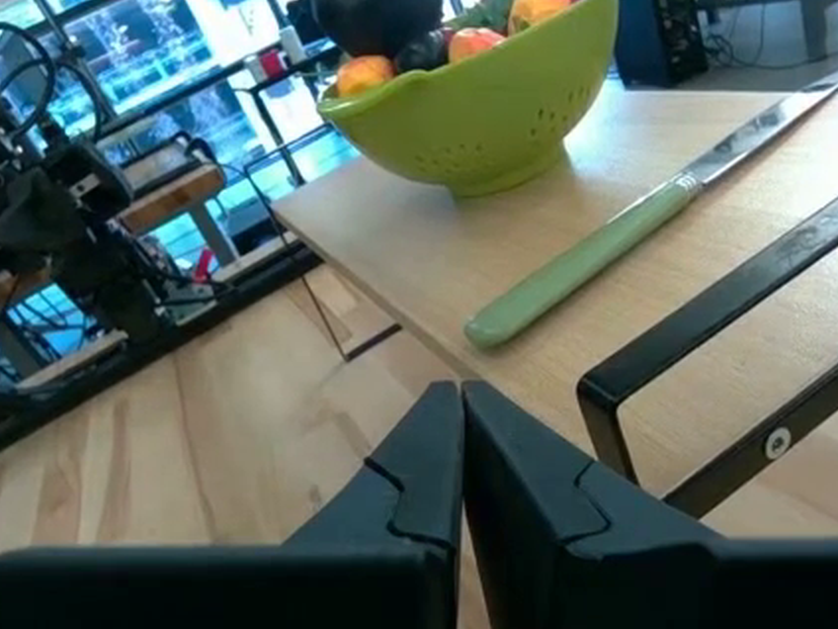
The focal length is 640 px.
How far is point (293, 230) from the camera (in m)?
0.41
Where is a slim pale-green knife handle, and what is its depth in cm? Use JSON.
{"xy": [564, 273], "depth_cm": 20.9}
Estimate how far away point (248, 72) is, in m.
4.20
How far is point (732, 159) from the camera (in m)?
0.24
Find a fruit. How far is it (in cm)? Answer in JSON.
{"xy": [362, 76], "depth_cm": 27.7}
